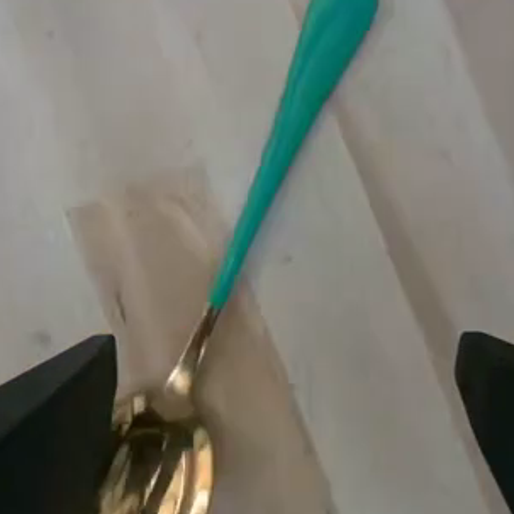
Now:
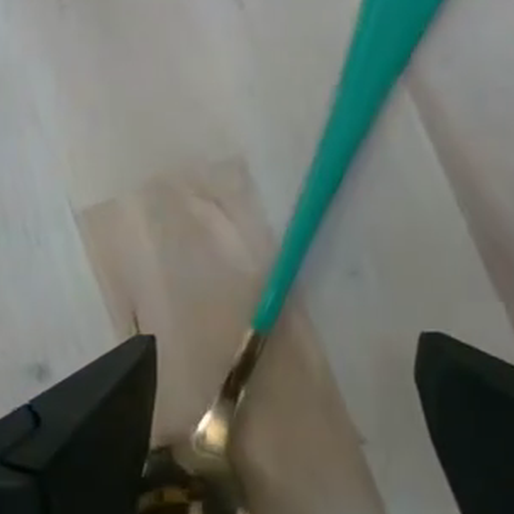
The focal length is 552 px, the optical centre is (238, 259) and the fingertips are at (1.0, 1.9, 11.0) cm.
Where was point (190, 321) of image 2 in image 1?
[161, 299]
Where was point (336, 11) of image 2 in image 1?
[277, 46]
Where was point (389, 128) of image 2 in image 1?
[317, 145]
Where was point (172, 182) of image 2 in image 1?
[143, 186]
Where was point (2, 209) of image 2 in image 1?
[5, 209]
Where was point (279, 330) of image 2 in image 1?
[229, 306]
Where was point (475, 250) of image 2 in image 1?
[382, 242]
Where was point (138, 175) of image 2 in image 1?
[116, 181]
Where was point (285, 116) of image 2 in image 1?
[236, 133]
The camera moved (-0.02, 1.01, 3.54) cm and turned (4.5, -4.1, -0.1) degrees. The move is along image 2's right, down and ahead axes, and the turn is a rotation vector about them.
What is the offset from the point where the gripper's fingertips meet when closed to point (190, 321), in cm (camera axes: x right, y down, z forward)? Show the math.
In image 1: (161, 299)
Lens distortion: small
With the camera's turn undone = (161, 299) rotated by (-4.5, 4.1, 0.1) degrees = (200, 342)
Disparity in y = 342 − 321 = 21 px
Pixels from centre = 342 − 259 = 83 px
Depth = (focal length × move down − pixels from centre × move ahead) / disparity = (552 × 1.01 − 83 × 3.54) / 21 = (557.52 − 293.82) / 21 = 263.7 / 21 = 12.6 cm
Right of the camera = (x − centre x) × depth / focal length = (190 − 238) × 12.6 / 552 = -1.1 cm
Down from the camera = (y − centre y) × depth / focal length = (321 − 259) × 12.6 / 552 = 1.4 cm
From the fingertips = (right, down, depth) − fingertips = (-1.1, 1.4, 12.6) − (1.0, 1.9, 11.0) = (-2.1, -0.5, 1.6) cm
Between the fingers? no
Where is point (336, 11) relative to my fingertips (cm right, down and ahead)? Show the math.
In image 1: (277, 46)
Lens distortion: small
With the camera's turn undone = (277, 46) rotated by (-4.5, 4.1, 0.1) degrees = (316, 93)
Disparity in y = 93 − 11 = 82 px
Pixels from centre = 93 − 259 = -166 px
Depth = (focal length × move down − pixels from centre × move ahead) / disparity = (552 × 1.01 − (-166) × 3.54) / 82 = (557.52 − (-587.64)) / 82 = 1145.16 / 82 = 14.0 cm
Right of the camera = (x − centre x) × depth / focal length = (336 − 238) × 14.0 / 552 = 2.5 cm
Down from the camera = (y − centre y) × depth / focal length = (11 − 259) × 14.0 / 552 = -6.3 cm
From the fingertips = (right, down, depth) − fingertips = (2.5, -6.3, 14.0) − (1.0, 1.9, 11.0) = (1.5, -8.2, 3.0) cm
Between the fingers? no
